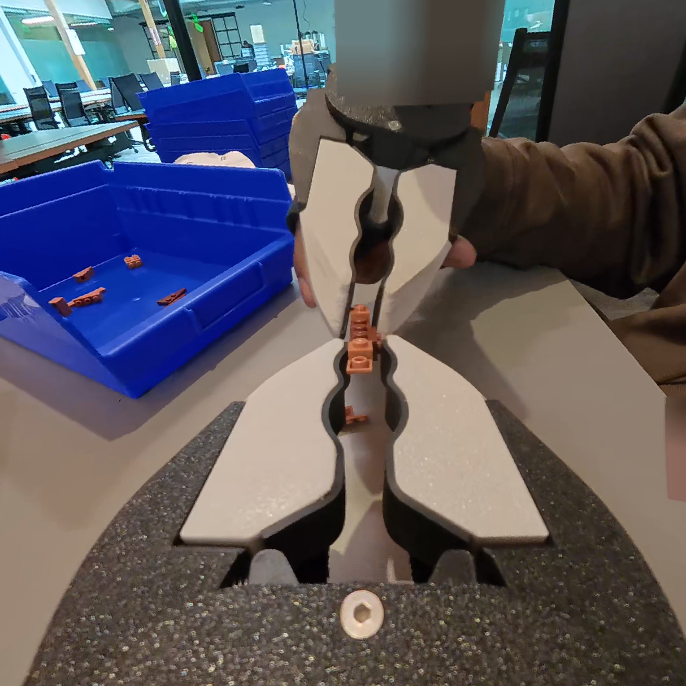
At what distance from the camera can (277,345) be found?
30.3cm

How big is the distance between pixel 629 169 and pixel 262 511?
380mm

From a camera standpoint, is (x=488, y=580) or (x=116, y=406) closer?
(x=488, y=580)

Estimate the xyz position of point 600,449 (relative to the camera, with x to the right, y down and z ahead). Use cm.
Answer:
(14.3, 5.9, 18.7)

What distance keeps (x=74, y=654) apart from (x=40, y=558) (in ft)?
0.615

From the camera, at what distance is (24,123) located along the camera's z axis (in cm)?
476.5

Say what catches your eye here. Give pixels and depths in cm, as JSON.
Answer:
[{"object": "blue bin", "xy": [196, 334], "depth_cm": 27.8}, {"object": "grey table", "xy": [518, 357], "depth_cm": 25.4}]

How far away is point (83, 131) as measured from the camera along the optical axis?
2553mm

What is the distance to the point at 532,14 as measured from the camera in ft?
11.804

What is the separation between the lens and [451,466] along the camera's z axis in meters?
0.073

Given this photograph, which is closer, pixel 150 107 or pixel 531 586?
pixel 531 586

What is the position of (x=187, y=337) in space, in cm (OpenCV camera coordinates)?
(-11.1, -0.2, 27.3)

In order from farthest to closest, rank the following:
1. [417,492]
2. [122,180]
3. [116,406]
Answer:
[122,180], [116,406], [417,492]

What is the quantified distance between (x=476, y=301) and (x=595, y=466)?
17.2 cm

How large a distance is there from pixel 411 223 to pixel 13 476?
27.4 centimetres

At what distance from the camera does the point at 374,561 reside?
0.519 feet

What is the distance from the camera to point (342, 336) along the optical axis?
15.1 cm

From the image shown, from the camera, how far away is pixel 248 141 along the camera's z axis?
86.3cm
